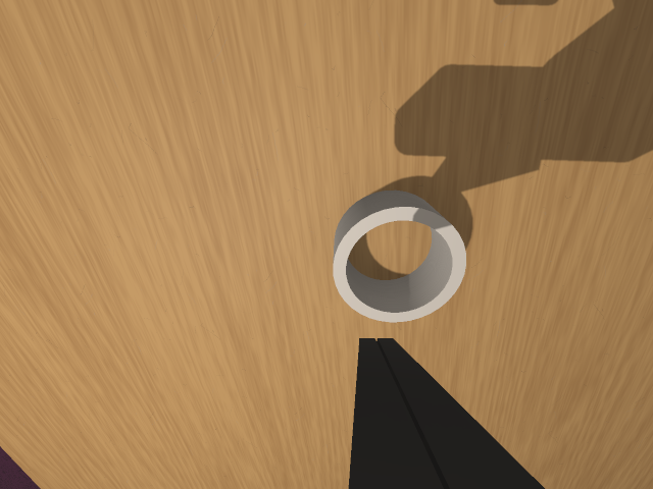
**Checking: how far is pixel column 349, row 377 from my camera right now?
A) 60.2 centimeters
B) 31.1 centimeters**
B) 31.1 centimeters

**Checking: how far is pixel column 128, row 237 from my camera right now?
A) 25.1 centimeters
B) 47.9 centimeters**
A) 25.1 centimeters

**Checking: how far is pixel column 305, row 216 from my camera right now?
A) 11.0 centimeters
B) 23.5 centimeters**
B) 23.5 centimeters

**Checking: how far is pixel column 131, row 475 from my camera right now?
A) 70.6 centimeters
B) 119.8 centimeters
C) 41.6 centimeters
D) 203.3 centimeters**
C) 41.6 centimeters

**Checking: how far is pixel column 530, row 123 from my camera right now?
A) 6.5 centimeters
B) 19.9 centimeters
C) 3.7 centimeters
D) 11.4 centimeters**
B) 19.9 centimeters

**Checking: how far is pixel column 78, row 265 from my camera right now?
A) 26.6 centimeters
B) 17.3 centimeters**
A) 26.6 centimeters

